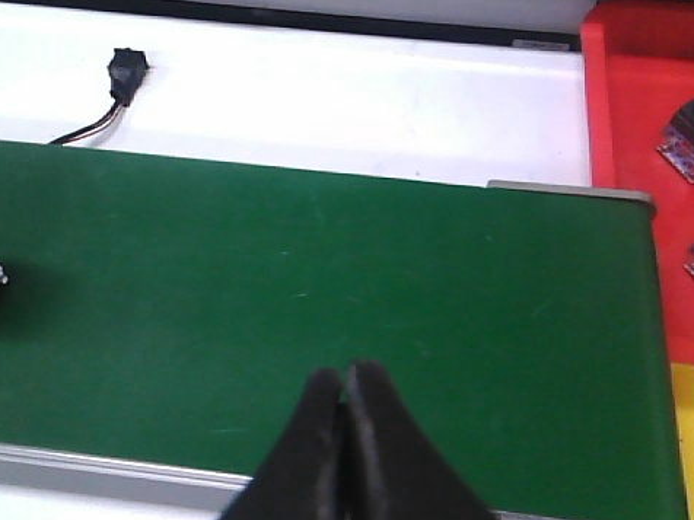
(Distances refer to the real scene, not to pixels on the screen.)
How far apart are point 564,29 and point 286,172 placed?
0.245m

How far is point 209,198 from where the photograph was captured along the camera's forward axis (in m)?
0.340

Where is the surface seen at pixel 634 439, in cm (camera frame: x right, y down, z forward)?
(11.0, 6.8, 28.2)

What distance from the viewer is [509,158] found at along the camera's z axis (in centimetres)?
43.9

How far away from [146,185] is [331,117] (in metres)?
0.153

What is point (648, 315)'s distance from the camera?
0.309 m

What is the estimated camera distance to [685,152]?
0.412 metres

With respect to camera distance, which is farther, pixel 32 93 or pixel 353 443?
pixel 32 93

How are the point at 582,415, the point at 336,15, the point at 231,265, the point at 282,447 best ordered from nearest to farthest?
the point at 282,447, the point at 582,415, the point at 231,265, the point at 336,15

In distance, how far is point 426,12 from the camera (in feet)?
1.577

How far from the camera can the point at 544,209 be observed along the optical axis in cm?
33.6

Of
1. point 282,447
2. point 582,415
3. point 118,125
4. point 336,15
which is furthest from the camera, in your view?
point 336,15

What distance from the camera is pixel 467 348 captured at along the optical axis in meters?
0.301

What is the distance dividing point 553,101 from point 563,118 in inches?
0.61

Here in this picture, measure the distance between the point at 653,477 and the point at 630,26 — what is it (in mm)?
295

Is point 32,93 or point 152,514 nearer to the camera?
point 152,514

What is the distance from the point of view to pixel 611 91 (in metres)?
0.459

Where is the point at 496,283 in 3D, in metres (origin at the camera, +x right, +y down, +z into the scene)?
(0.065, 0.010, 0.316)

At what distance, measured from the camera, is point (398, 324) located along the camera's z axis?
30.7 centimetres

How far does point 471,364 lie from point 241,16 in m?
0.323

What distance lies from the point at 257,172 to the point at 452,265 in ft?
0.344

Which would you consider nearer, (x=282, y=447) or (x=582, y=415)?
(x=282, y=447)

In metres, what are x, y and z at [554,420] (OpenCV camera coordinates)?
(0.081, 0.062, 0.286)
